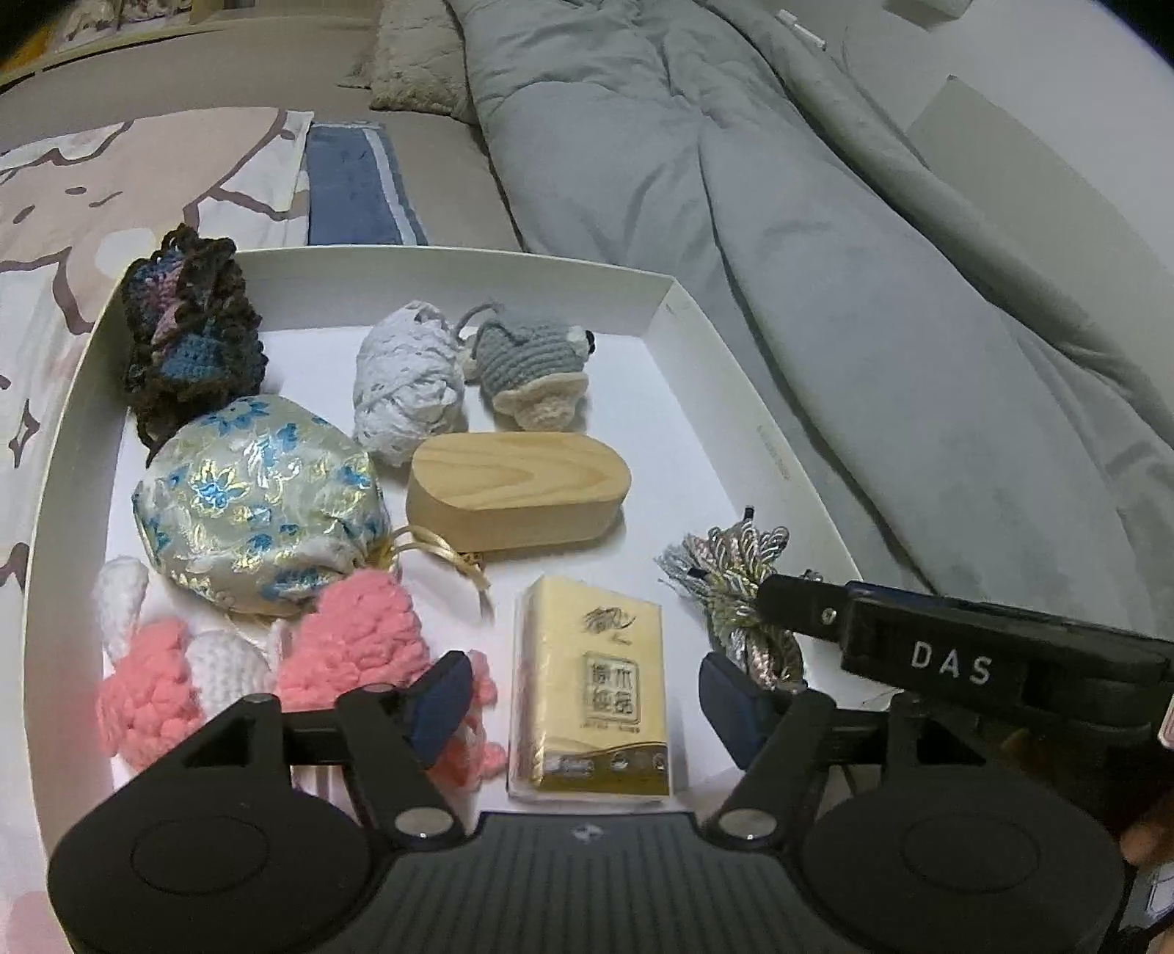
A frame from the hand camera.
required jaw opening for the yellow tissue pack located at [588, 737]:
53 millimetres.
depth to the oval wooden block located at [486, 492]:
196 millimetres.
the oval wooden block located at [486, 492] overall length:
87 millimetres.
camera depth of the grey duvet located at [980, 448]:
221 millimetres.
